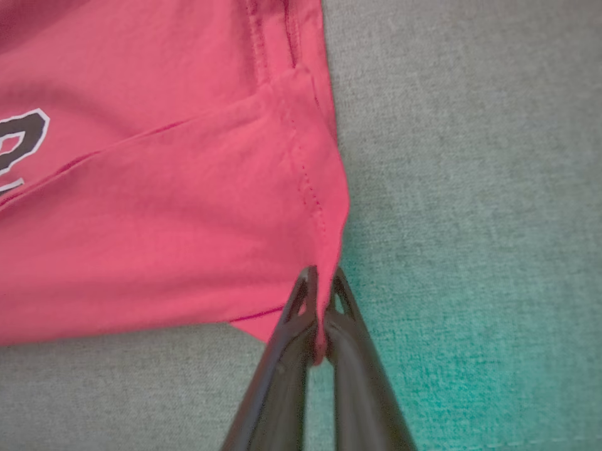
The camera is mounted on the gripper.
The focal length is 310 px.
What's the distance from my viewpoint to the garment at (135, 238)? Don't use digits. Twelve centimetres.
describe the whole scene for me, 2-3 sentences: A red-pink piece of clothing with stitched hems lies folded over on a plain surface that looks grey in places and teal-green toward the lower right. Part of a dark print with a white outline shows at the left edge. Two dark, blurry gripper fingers reach in from the bottom, with their tips at the fabric's lower right corner.
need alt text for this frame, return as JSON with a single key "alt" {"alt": "Dark gripper fingers at the edge of a folded red-pink garment on a grey-green surface"}
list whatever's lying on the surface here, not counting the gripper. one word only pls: Garment
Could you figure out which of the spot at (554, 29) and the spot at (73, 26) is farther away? The spot at (73, 26).
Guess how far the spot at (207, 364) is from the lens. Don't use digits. Eleven centimetres.
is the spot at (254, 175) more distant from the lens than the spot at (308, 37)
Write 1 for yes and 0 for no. 0
